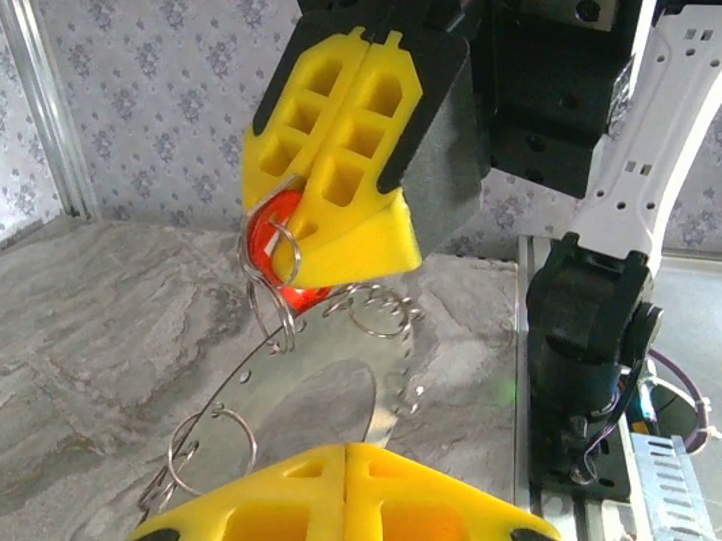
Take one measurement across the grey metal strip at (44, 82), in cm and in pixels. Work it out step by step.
Actual size ≈ 5.0 cm
Endpoints: (24, 89), (56, 79)
Size in the image = sqrt((56 - 24)^2 + (89 - 79)^2) = 34 px
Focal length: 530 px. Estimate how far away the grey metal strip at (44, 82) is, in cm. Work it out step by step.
Depth = focal length * actual size / size in the image = 530 * 5.0 / 34 = 77.9 cm
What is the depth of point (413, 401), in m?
0.473
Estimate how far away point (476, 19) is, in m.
0.126
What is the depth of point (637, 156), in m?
0.381
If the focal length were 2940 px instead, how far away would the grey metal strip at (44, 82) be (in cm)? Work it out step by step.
Depth = focal length * actual size / size in the image = 2940 * 5.0 / 34 = 432.4 cm
